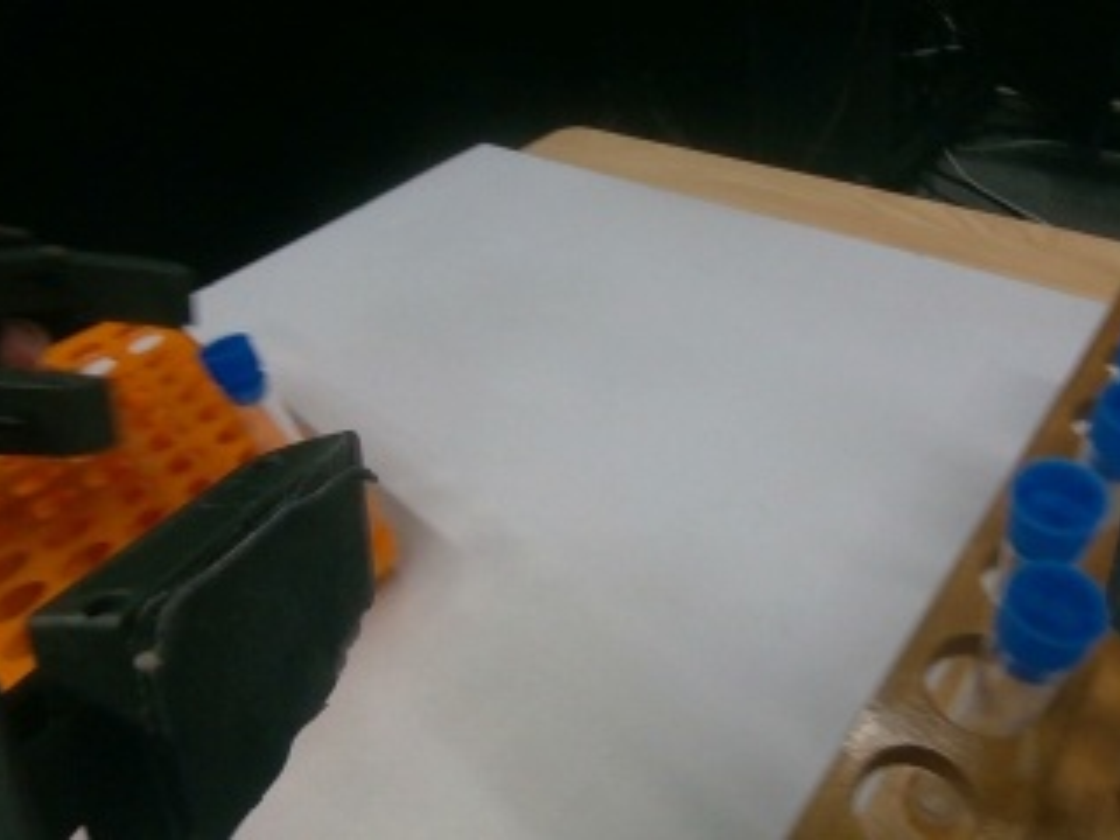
In photo terms, if a rope tied to the blue cap @ (1055, 614) is pulled rightwards, does the blue cap @ (1055, 614) move toward the centre or away from the centre?
=> away from the centre
After a horizontal flip (left swapped with right), which half of the image would the part of the wooden tube rack @ (1097, 775) be in, left or right?
=> left
To drag the blue cap @ (1055, 614) toward the centre of the photo, which way should it be pulled, right or left?
=> left
Moving sideways at a steady speed, the wooden tube rack @ (1097, 775) would exit the picture quickest by heading which way, right or left?
=> right
